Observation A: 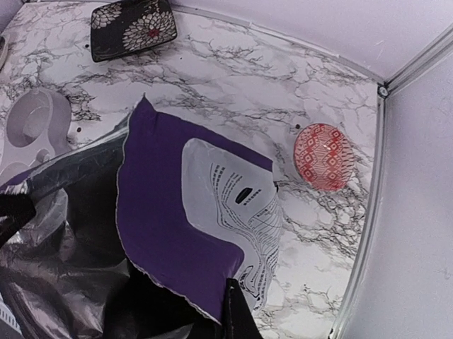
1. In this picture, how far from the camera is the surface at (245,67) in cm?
47.4cm
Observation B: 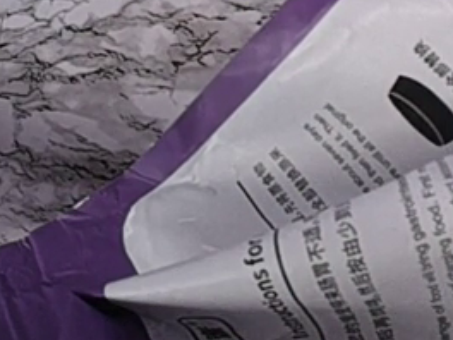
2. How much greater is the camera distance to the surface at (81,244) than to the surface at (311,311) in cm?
4.4cm
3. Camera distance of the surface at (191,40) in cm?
27.2cm
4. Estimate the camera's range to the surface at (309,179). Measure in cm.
12.3cm
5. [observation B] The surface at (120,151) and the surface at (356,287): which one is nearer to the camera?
The surface at (356,287)
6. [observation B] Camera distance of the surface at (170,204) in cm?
13.5cm
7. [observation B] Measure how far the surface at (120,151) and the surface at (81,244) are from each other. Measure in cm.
13.6cm
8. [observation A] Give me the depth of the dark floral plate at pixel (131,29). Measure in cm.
47.2cm
